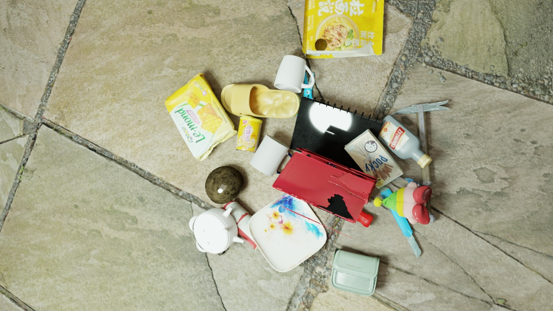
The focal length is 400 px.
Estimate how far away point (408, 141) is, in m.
1.021
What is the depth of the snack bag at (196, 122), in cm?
123.9
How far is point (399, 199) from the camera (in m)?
0.984
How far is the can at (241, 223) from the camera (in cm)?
117.9
